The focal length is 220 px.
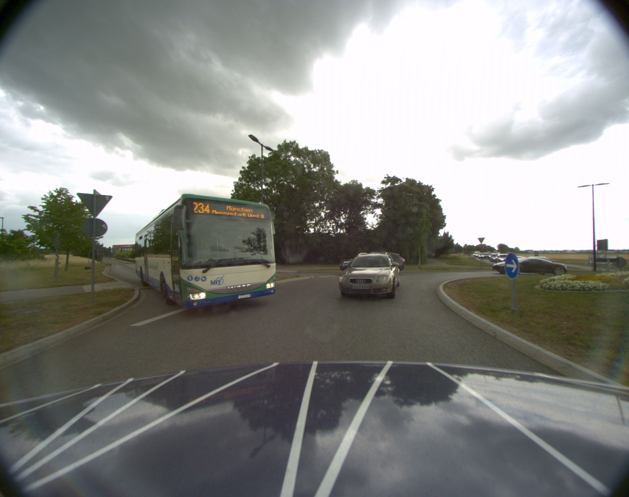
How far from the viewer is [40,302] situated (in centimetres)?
791

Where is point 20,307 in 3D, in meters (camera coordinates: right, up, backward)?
(-9.50, -1.82, -7.10)

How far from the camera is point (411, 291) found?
8412 mm

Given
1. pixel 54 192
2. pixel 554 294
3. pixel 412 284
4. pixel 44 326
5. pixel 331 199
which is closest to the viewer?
pixel 44 326

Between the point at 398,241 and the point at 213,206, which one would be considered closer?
the point at 213,206

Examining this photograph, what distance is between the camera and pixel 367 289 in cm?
672

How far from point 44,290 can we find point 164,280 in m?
10.3

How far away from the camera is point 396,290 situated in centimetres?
870

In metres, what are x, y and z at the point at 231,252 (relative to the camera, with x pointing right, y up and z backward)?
(-2.64, -0.07, -6.89)

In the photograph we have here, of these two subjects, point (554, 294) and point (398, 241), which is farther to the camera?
point (398, 241)

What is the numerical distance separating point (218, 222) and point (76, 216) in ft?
56.6

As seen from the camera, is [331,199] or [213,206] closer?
[213,206]

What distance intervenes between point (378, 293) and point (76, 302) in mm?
10522

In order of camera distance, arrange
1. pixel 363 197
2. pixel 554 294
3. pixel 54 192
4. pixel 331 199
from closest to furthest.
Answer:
pixel 554 294 < pixel 54 192 < pixel 331 199 < pixel 363 197

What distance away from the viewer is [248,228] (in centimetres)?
596

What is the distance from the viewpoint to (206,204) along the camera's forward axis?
5.40 meters

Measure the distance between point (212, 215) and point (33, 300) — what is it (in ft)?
29.7

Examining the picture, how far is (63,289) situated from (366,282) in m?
14.9

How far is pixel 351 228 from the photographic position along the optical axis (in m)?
35.9

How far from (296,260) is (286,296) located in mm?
23307

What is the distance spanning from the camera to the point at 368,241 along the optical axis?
29.9 meters

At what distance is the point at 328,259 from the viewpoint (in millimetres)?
29921

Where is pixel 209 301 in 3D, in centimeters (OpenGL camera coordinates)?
(-247, -116, -513)
